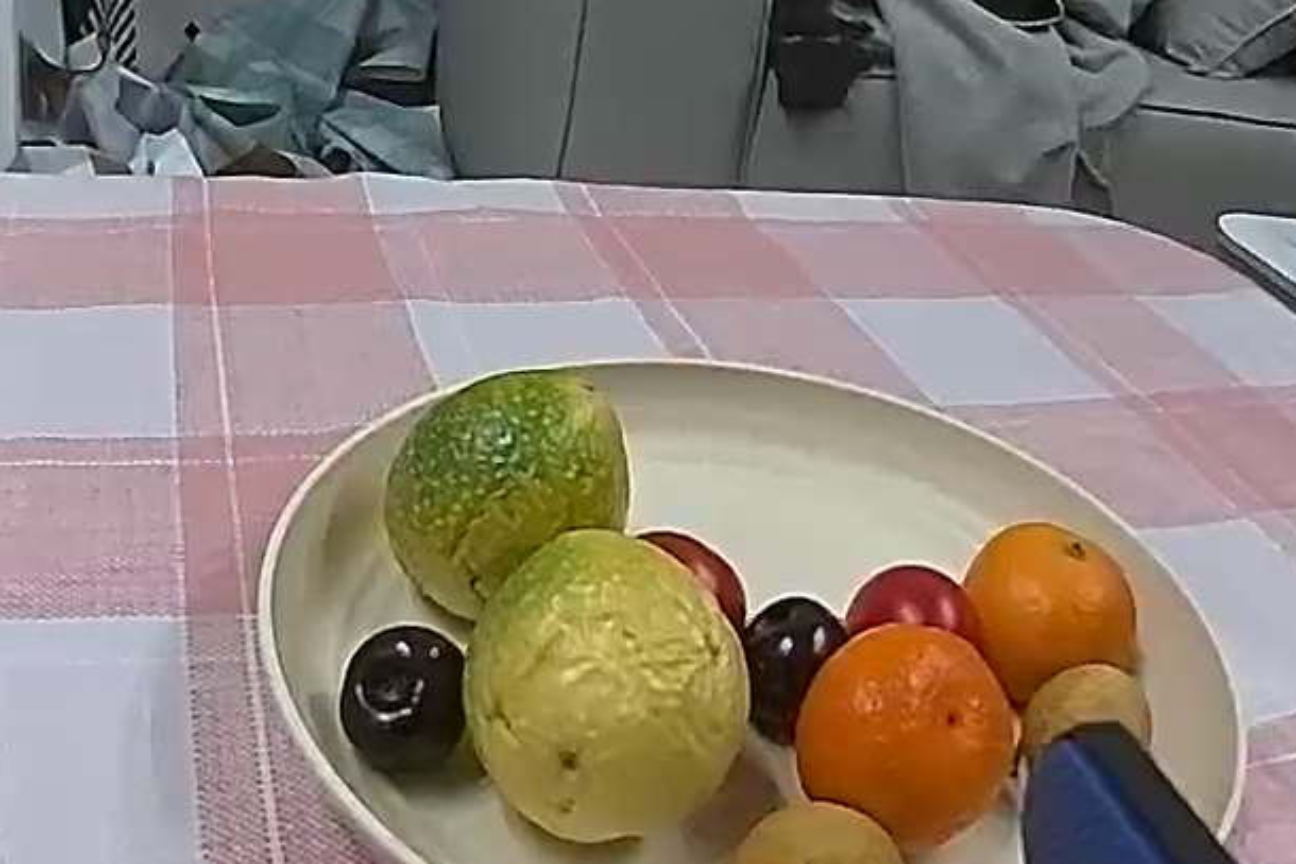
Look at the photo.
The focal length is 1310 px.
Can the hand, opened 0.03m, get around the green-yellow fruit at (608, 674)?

nope

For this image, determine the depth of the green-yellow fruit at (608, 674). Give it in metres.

0.194

